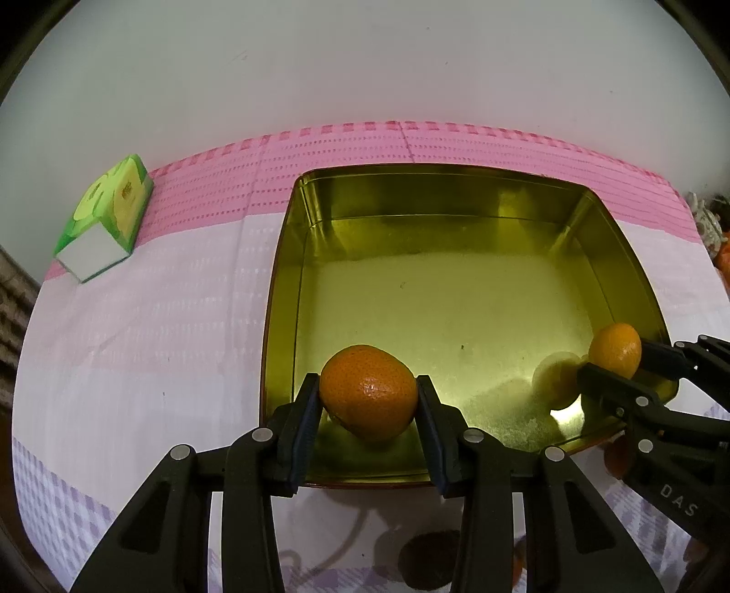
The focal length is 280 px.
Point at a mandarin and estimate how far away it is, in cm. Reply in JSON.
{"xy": [367, 392], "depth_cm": 9.8}
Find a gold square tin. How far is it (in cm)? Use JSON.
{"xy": [456, 182], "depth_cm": 16.7}
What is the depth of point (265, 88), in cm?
23.2
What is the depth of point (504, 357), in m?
0.151
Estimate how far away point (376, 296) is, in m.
0.173
